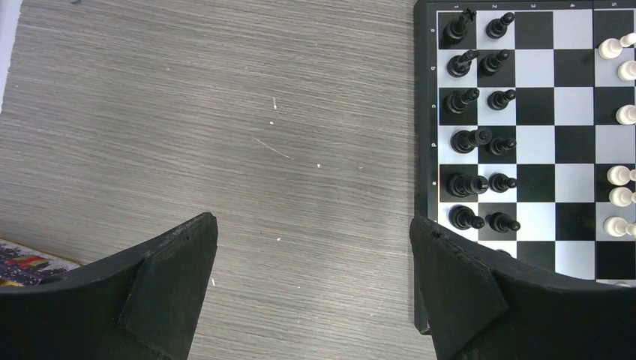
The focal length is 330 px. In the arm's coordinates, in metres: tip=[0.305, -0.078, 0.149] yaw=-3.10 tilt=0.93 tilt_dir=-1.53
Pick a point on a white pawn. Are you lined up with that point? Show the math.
White pawn: pixel (621, 195)
Going straight down, the gripper lands at: (314, 211)
Offset right in the image ≈ 0.245 m
Offset up in the image ≈ 0.013 m
Image right, in the arm's axes = (cos(yaw), sin(yaw)) = (cos(-3.10), sin(-3.10)) = (-0.999, -0.042)
Image up, in the arm's axes = (-sin(yaw), cos(yaw)) = (0.042, -0.999)
Move = offset right × image right + offset up × image up = 0.245 × (-0.999, -0.042) + 0.013 × (0.042, -0.999) = (-0.244, -0.023) m
New position = tip + move = (0.305, -0.078) + (-0.244, -0.023) = (0.061, -0.101) m
Length of the move = √((-0.244)² + (-0.023)²) = 0.245 m
Lined up (within 0.02 m)? 0.245 ≥ 0.02, so no
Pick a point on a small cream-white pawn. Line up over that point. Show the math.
Small cream-white pawn: pixel (616, 226)
Going straight down, the gripper lands at: (314, 211)
Offset right in the image ≈ 0.244 m
Offset up in the image ≈ -0.013 m
Image right, in the arm's axes = (cos(yaw), sin(yaw)) = (cos(-3.10), sin(-3.10)) = (-0.999, -0.042)
Image up, in the arm's axes = (-sin(yaw), cos(yaw)) = (0.042, -0.999)
Move = offset right × image right + offset up × image up = 0.244 × (-0.999, -0.042) + (-0.013) × (0.042, -0.999) = (-0.244, 0.003) m
New position = tip + move = (0.305, -0.078) + (-0.244, 0.003) = (0.061, -0.075) m
Length of the move = √((-0.244)² + 0.003²) = 0.244 m
Lined up to begin with (within 0.02 m)? 0.244 ≥ 0.02, so no
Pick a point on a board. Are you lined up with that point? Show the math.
Board: pixel (575, 142)
Going straight down, the gripper lands at: (314, 211)
Offset right in the image ≈ 0.214 m
Offset up in the image ≈ 0.056 m
Image right, in the arm's axes = (cos(yaw), sin(yaw)) = (cos(-3.10), sin(-3.10)) = (-0.999, -0.042)
Image up, in the arm's axes = (-sin(yaw), cos(yaw)) = (0.042, -0.999)
Move = offset right × image right + offset up × image up = 0.214 × (-0.999, -0.042) + 0.056 × (0.042, -0.999) = (-0.211, -0.065) m
New position = tip + move = (0.305, -0.078) + (-0.211, -0.065) = (0.094, -0.143) m
Length of the move = √((-0.211)² + (-0.065)²) = 0.221 m
Lined up (within 0.02 m)? 0.221 ≥ 0.02, so no
